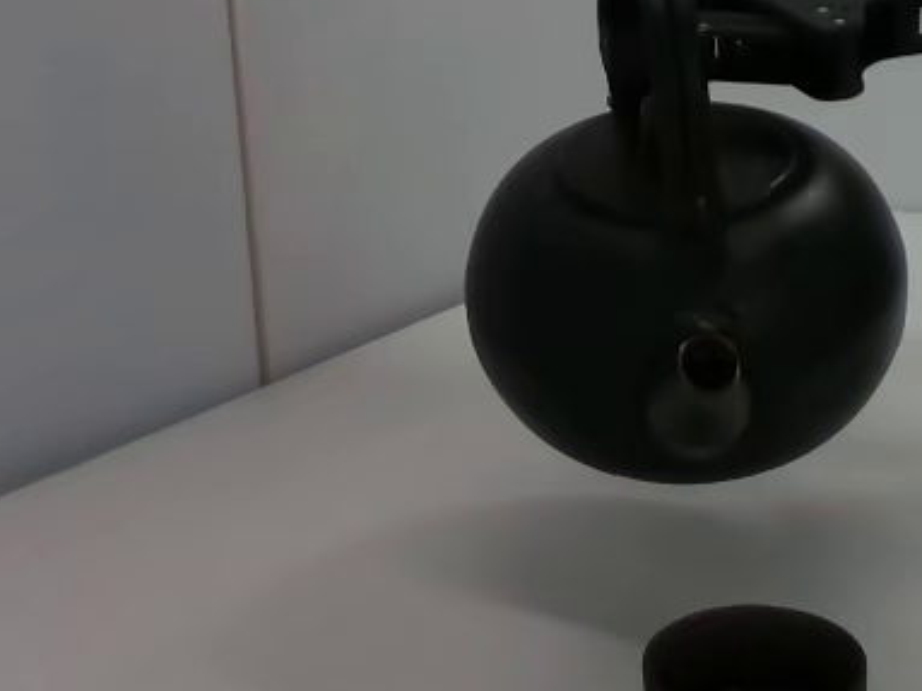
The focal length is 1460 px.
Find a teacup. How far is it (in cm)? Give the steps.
Location: (754, 675)
Endpoints: (643, 668), (865, 668)
Apparent size = 865 - 643 = 222 px
Actual size ≈ 5.0 cm
Distance = focal length × actual size / apparent size = 1460 × 5.0 / 222 = 32.9 cm
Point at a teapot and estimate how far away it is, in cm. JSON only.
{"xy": [684, 290], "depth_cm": 36.7}
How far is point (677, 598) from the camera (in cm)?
43.0
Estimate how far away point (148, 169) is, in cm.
59.5
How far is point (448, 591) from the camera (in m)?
0.442
